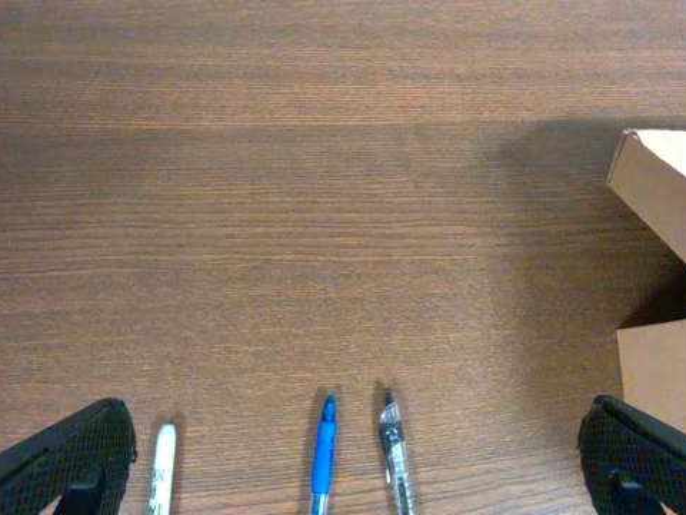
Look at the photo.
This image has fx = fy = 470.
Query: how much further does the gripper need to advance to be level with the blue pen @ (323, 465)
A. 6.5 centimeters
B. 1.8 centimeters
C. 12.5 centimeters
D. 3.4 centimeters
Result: C
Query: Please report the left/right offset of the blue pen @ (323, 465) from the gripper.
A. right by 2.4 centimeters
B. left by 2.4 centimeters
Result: B
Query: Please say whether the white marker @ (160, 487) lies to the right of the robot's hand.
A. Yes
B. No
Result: B
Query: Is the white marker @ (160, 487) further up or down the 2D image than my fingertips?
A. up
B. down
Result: B
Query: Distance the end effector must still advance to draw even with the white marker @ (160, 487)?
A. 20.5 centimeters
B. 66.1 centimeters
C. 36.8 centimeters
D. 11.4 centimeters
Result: D
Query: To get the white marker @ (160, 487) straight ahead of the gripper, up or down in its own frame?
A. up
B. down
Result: B
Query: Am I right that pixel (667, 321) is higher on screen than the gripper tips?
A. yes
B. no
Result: A
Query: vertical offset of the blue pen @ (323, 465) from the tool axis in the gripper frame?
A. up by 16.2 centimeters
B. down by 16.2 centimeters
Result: B
